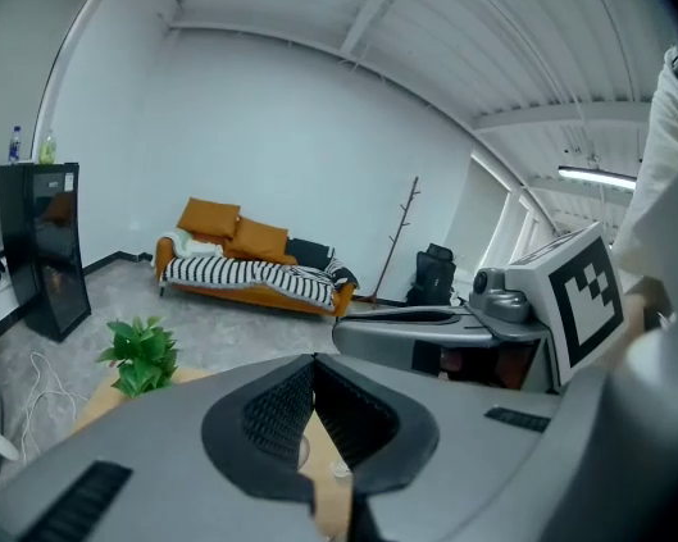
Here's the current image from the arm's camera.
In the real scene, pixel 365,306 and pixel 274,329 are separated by 1.3 metres, point to point.
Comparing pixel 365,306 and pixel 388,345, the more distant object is pixel 365,306.
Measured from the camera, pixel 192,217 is 1.4 metres away.
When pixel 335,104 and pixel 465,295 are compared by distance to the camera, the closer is pixel 335,104.
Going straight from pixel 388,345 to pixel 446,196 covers 2.9 metres.
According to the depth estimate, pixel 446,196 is 2.4 metres from the camera.
